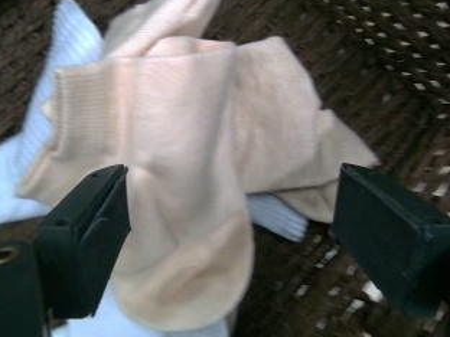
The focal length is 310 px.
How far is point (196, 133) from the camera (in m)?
0.128
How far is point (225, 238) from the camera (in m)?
0.163
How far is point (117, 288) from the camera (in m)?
0.148
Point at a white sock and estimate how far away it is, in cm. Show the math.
Position in the image: (274, 216)
Edge pixels: (269, 230), (282, 202)
Size in the image = √((282 - 269)² + (230 - 202)²) = 31 px
Physical size ≈ 1.8 cm
Depth = focal length · physical size / size in the image = 310 · 1.8 / 31 = 18.0 cm
